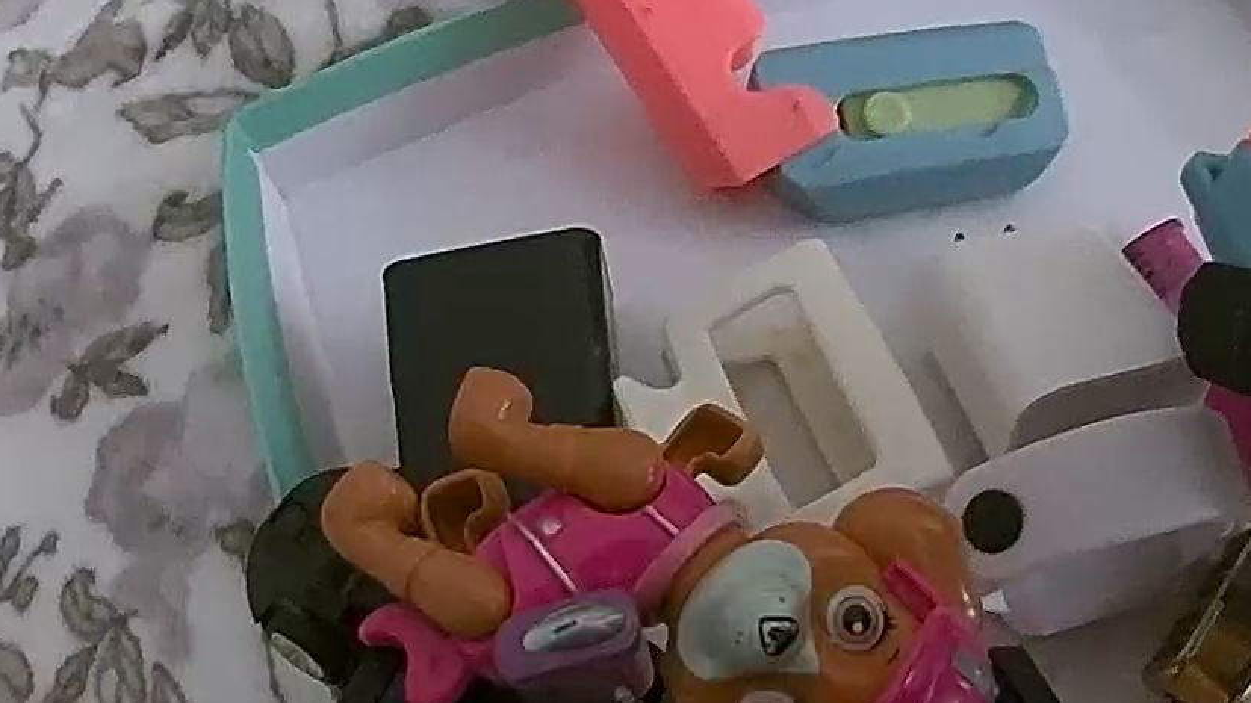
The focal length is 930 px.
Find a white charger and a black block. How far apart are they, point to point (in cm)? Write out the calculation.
White charger: at (1044, 321), depth ≈ 15.1 cm
Black block: at (499, 321), depth ≈ 16.1 cm
Gap across the image ≈ 9.4 cm
Depth gap = 16.1 − 15.1 = 1.0 cm
Distance = √(gap across the image² + depth gap²) = √(9.4² + 1.0²) = 9.5 cm
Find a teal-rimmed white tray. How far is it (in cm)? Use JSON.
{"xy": [250, 230], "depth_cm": 18.2}
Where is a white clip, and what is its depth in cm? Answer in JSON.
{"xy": [800, 378], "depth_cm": 15.8}
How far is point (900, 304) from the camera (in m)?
0.193
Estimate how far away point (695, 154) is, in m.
0.190
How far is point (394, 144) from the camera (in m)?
0.215
